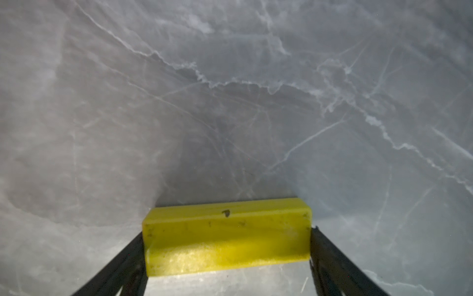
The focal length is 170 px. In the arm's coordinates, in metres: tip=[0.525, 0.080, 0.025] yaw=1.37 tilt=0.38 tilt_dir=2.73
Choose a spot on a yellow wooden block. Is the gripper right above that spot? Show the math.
Yellow wooden block: pixel (227, 236)
Where the gripper would land: (232, 239)
Offset right in the picture ≈ -0.004 m
Offset up in the picture ≈ 0.007 m
Picture right, in the arm's axes = (cos(yaw), sin(yaw)) = (cos(1.37), sin(1.37)) = (0.199, 0.980)
Picture up, in the arm's axes = (-sin(yaw), cos(yaw)) = (-0.980, 0.199)
Move = offset right × picture right + offset up × picture up = -0.004 × (0.199, 0.980) + 0.007 × (-0.980, 0.199) = (-0.008, -0.003) m
New position = tip + move = (0.525, 0.080) + (-0.008, -0.003) = (0.517, 0.077) m
Length of the move = √((-0.008)² + (-0.003)²) = 0.009 m
Lined up (within 0.02 m)? 0.009 < 0.02, so yes
